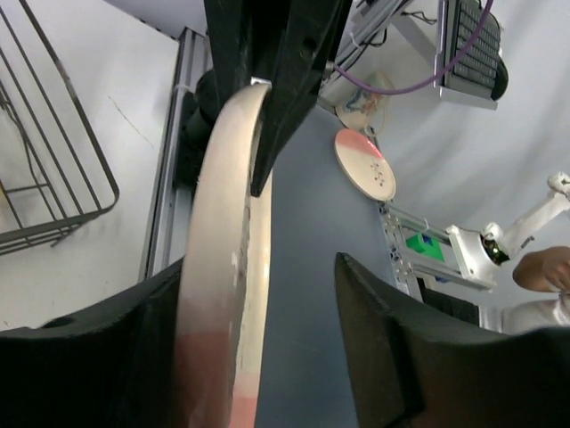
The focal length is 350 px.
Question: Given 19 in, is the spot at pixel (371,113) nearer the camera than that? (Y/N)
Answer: N

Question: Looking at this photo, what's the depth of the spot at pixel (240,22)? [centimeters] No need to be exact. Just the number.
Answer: 15

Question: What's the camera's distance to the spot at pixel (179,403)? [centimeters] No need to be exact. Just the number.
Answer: 9

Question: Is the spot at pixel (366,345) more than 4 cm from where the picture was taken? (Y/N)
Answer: Y

